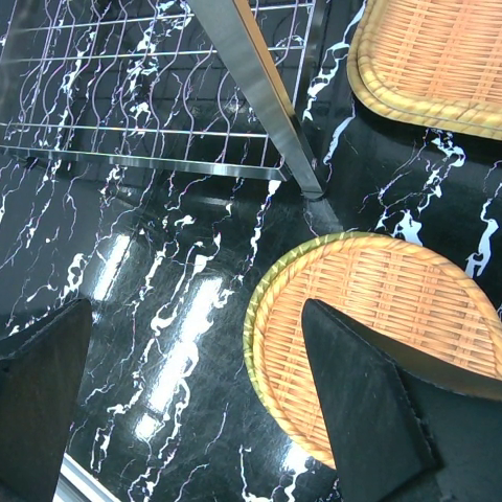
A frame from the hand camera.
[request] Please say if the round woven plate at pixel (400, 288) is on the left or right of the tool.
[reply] right
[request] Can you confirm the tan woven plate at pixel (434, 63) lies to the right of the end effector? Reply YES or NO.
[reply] YES
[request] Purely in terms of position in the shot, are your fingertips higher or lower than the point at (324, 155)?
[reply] lower
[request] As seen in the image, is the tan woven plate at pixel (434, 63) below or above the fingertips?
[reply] above
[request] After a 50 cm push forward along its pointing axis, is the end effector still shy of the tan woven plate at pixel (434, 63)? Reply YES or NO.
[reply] NO
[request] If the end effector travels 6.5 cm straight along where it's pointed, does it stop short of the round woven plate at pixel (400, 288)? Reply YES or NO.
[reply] YES
